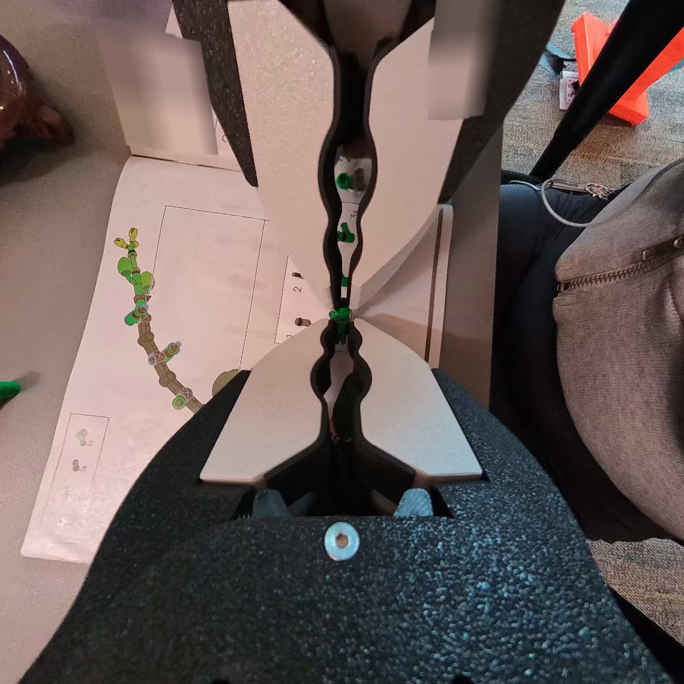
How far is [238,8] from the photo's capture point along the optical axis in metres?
0.070

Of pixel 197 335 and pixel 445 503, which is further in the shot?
pixel 197 335

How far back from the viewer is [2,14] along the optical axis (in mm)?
164

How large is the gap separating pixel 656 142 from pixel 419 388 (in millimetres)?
1540

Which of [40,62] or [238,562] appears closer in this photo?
[238,562]

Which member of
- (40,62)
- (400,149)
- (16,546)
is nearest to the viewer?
(400,149)

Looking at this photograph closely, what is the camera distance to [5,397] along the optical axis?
0.133m

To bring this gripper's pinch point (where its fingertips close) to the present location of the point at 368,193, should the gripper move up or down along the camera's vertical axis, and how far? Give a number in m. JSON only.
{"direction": "up", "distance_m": 0.042}

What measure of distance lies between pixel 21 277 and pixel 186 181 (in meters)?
0.094

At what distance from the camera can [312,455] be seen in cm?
6.9

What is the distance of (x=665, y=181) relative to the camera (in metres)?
0.177

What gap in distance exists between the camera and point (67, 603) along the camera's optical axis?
123 millimetres

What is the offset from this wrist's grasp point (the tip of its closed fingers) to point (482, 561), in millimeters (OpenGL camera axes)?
(23, -45, 97)

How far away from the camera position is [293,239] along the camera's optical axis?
0.105m

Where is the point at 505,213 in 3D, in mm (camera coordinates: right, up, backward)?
(166, 131, -291)

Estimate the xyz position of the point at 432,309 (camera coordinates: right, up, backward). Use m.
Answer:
(0.048, 0.017, -0.151)

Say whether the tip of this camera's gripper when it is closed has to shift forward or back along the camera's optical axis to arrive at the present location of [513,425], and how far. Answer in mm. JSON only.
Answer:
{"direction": "forward", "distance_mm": 121}

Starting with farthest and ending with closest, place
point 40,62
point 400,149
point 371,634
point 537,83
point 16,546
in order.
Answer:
point 537,83
point 40,62
point 16,546
point 400,149
point 371,634

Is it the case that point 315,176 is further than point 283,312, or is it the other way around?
point 283,312

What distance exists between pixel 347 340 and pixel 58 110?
0.203 meters

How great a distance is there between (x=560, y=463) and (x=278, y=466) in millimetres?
288

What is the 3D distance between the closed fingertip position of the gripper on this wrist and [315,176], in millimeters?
69

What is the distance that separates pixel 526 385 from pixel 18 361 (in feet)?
1.114

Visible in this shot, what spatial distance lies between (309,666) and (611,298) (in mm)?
225

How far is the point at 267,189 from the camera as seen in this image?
0.312 feet

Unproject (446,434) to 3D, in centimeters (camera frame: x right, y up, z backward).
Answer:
(2.7, -2.4, -7.3)

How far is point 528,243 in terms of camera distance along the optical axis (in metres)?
0.280
